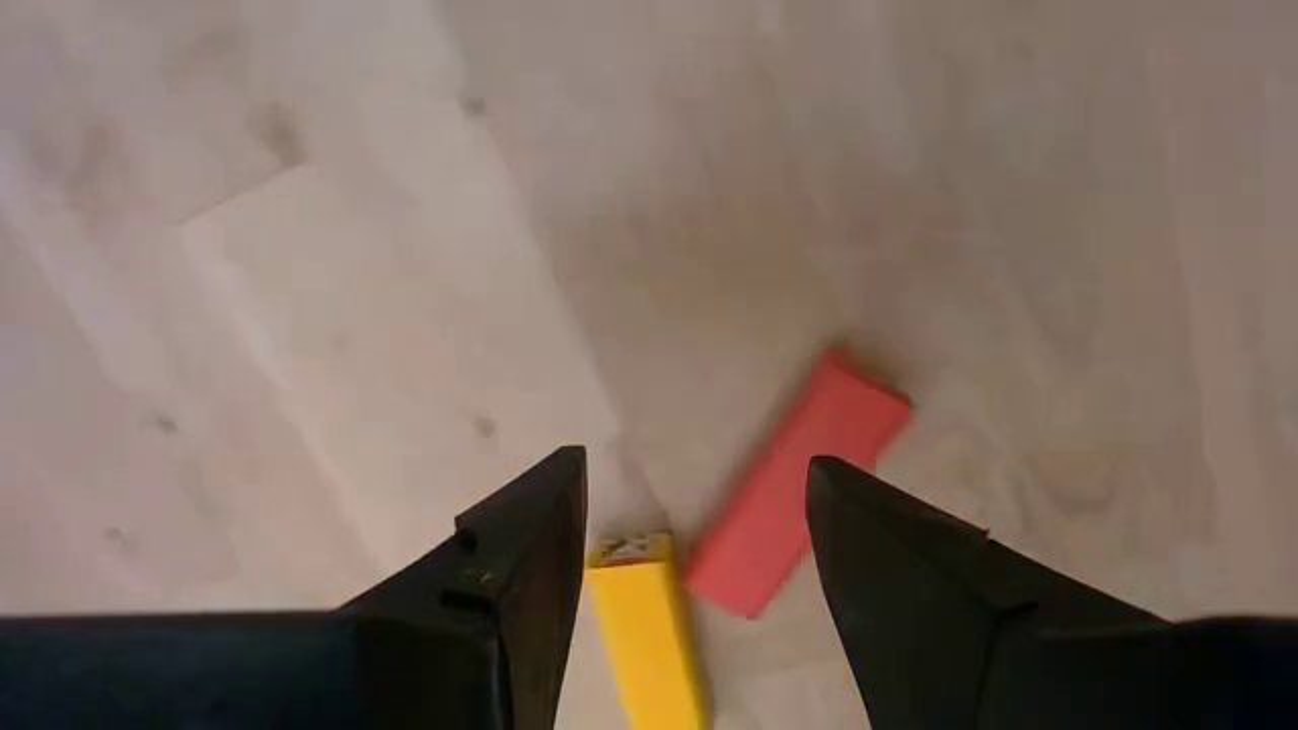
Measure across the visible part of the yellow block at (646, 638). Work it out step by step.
True span ≈ 2.6 cm
Edge pixels: (605, 649), (692, 627)
Span in pixels = sqrt((692 - 605)^2 + (649 - 627)^2) = 90 px
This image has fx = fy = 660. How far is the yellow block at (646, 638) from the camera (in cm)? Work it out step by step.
Distance from the camera = focal length * true span / span in pixels = 660 * 2.6 / 90 = 19.1 cm
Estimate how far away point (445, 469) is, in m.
0.196
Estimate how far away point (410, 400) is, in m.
0.189
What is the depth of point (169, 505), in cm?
21.3
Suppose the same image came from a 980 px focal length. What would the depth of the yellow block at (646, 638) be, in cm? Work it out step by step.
Distance from the camera = focal length * true span / span in pixels = 980 * 2.6 / 90 = 28.3 cm
